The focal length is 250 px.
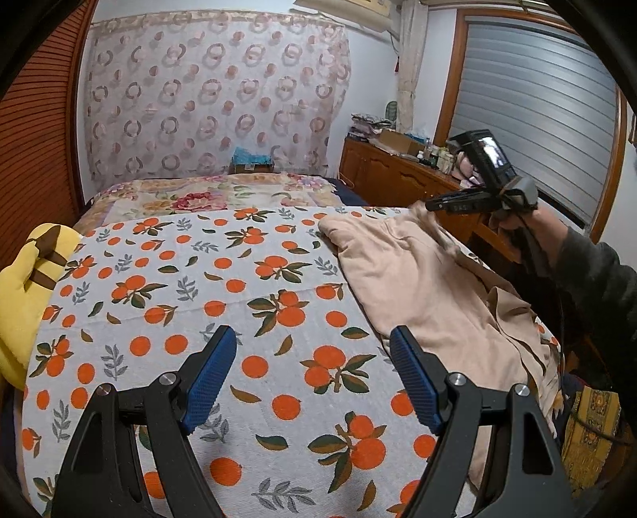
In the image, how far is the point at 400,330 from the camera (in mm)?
106

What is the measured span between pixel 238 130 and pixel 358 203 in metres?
1.220

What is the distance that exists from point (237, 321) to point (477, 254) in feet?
4.994

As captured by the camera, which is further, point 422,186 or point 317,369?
point 422,186

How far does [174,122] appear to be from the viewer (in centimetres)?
143.0

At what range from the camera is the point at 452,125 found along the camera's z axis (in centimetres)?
155.6

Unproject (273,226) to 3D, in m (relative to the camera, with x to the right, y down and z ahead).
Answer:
(-0.056, -0.061, 0.348)

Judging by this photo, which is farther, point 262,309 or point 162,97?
point 162,97

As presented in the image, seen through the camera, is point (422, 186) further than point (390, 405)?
Yes

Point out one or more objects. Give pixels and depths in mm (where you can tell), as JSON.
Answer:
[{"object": "beige garment", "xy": [418, 279], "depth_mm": 304}, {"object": "patterned curtain", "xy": [215, 96], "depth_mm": 1446}, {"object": "yellow plush toy", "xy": [24, 287]}, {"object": "orange-print sheet", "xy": [239, 279], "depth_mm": 246}]

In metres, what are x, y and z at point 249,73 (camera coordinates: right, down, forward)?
(-0.487, -1.517, 1.427)

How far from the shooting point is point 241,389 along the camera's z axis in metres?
0.156

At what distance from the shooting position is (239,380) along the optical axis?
16.0 centimetres

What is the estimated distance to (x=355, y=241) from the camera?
316 millimetres

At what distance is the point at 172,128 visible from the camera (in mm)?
1453

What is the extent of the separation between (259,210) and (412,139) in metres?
1.764

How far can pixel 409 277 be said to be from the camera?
0.992 ft

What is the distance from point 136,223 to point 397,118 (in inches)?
89.88
